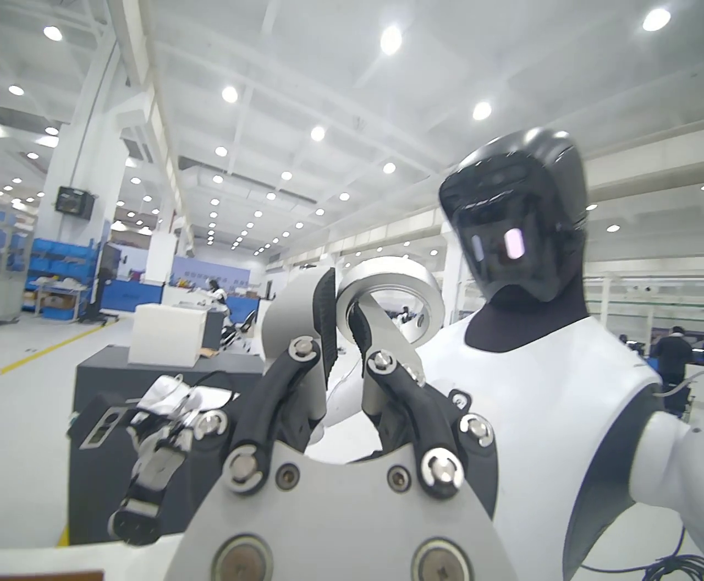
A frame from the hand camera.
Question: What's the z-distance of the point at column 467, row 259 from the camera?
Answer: 0.40 m

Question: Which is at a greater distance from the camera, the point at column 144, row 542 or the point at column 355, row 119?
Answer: the point at column 355, row 119

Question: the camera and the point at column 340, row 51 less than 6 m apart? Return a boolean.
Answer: true

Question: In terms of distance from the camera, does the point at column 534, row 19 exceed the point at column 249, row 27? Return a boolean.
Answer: false

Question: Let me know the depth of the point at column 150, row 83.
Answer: 4.38 m

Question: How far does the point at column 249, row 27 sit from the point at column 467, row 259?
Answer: 5.29 m

